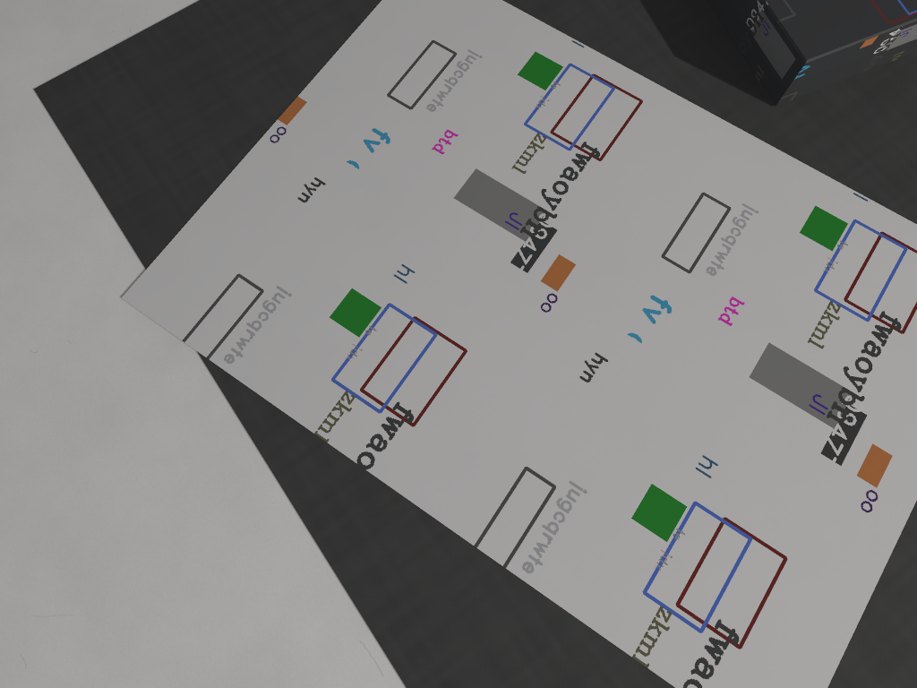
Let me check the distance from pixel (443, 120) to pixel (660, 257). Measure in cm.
11.1cm
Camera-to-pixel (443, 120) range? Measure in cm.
30.5cm
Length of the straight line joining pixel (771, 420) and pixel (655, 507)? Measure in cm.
5.7cm
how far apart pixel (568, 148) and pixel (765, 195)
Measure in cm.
8.5cm
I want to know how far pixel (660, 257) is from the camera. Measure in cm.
28.6cm
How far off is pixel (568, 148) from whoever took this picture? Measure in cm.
30.1cm
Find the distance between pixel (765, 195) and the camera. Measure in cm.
29.4cm
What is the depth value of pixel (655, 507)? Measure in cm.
25.6cm
